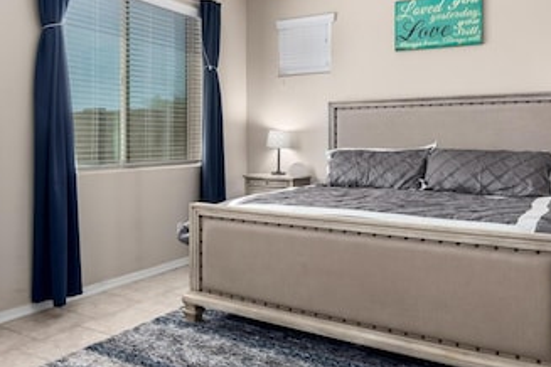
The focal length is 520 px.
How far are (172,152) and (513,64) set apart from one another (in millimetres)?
2845

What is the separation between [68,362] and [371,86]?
3.42 metres

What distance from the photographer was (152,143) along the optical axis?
4.24 m

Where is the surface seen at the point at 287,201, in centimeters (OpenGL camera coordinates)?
(6, -10, -324)

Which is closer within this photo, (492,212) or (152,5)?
(492,212)

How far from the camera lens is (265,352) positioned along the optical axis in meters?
2.73

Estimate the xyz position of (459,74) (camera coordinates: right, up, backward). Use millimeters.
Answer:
(1492, 912, -4418)

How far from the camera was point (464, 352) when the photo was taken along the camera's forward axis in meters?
2.41

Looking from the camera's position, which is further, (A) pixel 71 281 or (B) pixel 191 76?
(B) pixel 191 76

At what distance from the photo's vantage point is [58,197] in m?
3.10

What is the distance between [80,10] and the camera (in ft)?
11.3

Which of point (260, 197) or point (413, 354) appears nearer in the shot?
point (413, 354)

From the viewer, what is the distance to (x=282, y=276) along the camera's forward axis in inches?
111

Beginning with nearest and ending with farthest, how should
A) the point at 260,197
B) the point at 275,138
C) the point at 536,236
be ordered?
1. the point at 536,236
2. the point at 260,197
3. the point at 275,138

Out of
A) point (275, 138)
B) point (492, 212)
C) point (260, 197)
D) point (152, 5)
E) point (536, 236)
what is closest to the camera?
point (536, 236)

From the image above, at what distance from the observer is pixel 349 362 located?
266cm

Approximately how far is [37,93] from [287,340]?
6.88 ft

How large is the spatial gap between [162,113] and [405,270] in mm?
2618

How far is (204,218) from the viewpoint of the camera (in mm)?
3052

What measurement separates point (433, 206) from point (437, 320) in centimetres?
78

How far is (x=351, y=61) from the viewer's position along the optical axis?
4827 millimetres

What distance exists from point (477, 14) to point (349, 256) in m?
2.71

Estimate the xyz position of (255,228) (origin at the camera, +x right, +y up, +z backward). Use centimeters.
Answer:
(-12, -24, -288)
